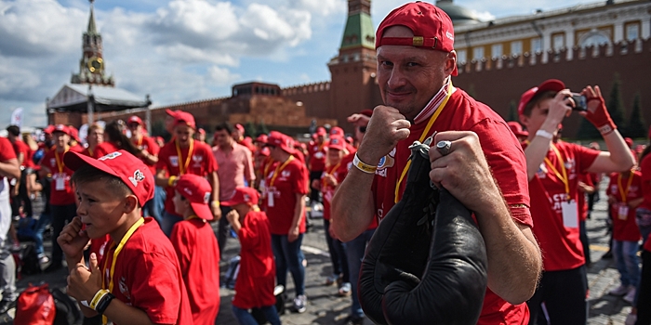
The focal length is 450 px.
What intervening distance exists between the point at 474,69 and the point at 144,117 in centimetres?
3593

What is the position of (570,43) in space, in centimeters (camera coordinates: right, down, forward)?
(2565, -1251, 4659)

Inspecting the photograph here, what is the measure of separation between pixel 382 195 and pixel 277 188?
364cm

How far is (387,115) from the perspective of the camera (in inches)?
54.6

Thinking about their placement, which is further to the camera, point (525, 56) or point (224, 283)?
point (525, 56)

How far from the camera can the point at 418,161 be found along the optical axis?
3.67ft

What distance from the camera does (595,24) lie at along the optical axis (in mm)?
45656

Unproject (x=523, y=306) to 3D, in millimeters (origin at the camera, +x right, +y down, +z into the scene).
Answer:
(710, 519, 1599)

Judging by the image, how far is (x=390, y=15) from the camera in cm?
157

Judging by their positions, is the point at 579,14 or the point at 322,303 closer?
the point at 322,303

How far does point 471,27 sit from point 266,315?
5607 cm

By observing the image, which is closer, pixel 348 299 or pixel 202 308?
pixel 202 308

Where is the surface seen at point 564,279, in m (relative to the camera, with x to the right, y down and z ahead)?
(1.53, 0.75, 2.84)

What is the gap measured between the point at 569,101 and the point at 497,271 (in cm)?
204

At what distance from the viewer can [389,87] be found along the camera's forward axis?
1.54 m

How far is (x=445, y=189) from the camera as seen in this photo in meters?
1.08

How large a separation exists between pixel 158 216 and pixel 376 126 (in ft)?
19.7

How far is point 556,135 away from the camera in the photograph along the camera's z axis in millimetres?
3432

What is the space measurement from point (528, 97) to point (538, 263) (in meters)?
2.21

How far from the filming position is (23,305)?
10.5ft

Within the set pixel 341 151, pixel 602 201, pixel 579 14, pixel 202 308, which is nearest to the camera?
pixel 202 308

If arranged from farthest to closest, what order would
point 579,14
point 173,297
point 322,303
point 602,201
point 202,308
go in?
point 579,14
point 602,201
point 322,303
point 202,308
point 173,297

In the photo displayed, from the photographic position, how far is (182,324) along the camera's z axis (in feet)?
7.48
